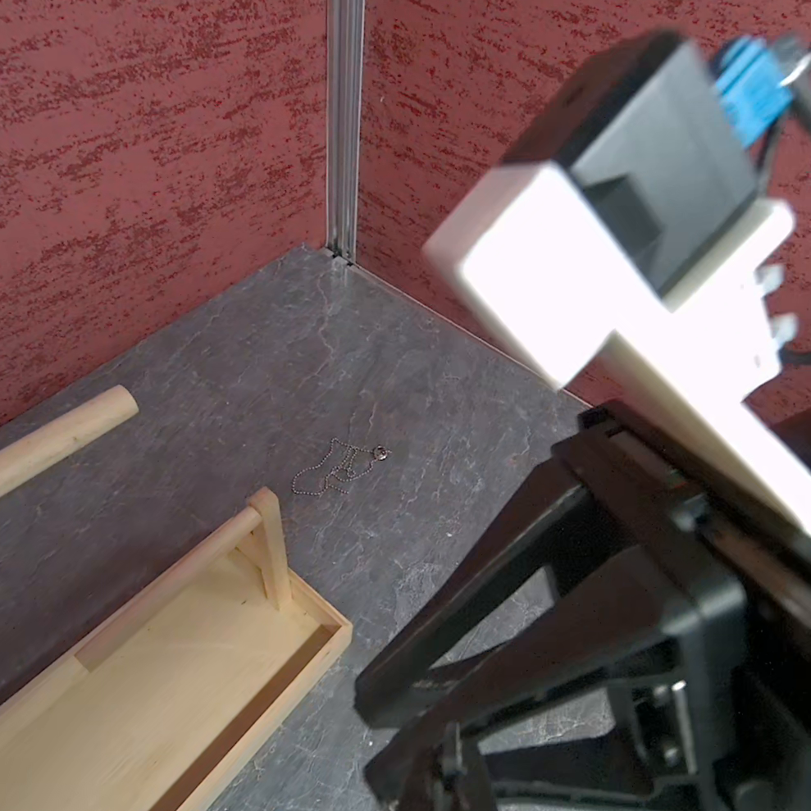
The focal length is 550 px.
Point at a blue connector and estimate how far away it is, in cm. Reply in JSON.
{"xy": [751, 88], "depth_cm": 9.2}
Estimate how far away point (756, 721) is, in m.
0.113
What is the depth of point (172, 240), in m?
0.645
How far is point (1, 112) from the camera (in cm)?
44.3
